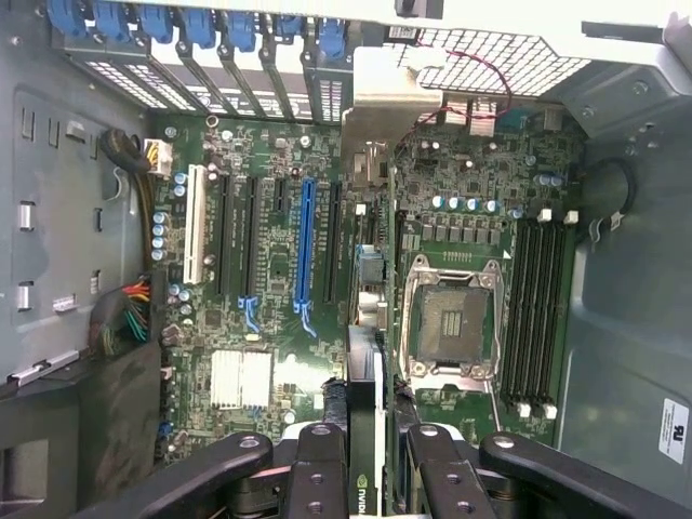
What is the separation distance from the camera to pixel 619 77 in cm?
21.8

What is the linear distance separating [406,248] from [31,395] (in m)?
0.241

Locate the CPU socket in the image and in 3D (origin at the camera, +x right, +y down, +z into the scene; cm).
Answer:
(449, 319), at (8.0, 4.2, 32.7)

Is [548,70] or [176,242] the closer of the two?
[548,70]

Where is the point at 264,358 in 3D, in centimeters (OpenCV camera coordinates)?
(-6.1, 7.2, 32.4)

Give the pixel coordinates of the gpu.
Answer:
[364, 335]

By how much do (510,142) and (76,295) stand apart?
1.019ft

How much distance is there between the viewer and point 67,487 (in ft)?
0.685

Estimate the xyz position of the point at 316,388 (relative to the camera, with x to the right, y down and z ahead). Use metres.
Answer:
(-0.022, 0.096, 0.330)

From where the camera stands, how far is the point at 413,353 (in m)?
0.327

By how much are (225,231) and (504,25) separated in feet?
0.743

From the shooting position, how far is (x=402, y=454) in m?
0.106

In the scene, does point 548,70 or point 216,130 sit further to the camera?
point 216,130

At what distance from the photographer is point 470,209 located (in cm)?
31.5

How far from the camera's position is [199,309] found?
12.73 inches

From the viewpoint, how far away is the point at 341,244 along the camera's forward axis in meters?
0.321

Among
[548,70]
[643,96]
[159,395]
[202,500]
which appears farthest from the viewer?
[159,395]

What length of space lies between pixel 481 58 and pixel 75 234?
24.5 cm

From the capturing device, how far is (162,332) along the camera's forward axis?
0.314m
